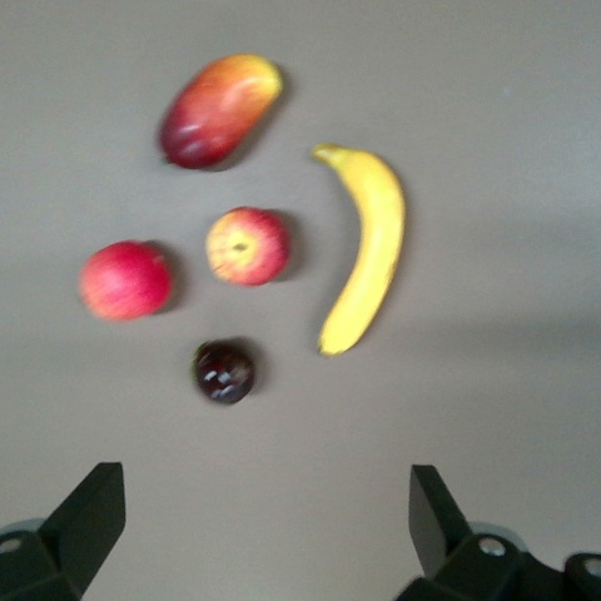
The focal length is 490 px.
Input: In a horizontally mirrored copy of this shot, the banana sits on which side of the apple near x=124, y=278, left or right?
Output: Left.
Input: A card covers exactly one half of the image, right or left. Which half must it be if the apple is showing?
Output: Right.
Input: In standard image coordinates, where y grows downward, which of the banana or the apple has the smaller y value?
Output: The banana.
Input: In a Cartesian frame with y pointing up over the image, would subtracting the y of the apple from the y of the banana give a positive or negative number?
Output: Positive.
